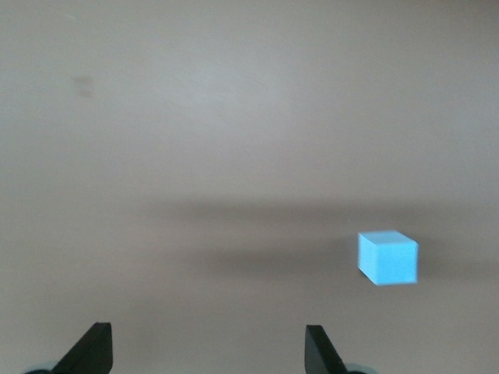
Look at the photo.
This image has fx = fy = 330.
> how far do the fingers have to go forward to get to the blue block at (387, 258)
Along the gripper's pointing direction, the blue block at (387, 258) lies ahead of the fingertips by 28.8 cm.
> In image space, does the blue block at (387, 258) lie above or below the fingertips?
The blue block at (387, 258) appears above the fingertips in the image.
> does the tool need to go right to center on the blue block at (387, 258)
Yes
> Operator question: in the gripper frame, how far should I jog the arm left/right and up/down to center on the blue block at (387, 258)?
To line the gripper up with the blue block at (387, 258) in its own frame, it should move 22.8 cm to the right and 3.5 cm down.
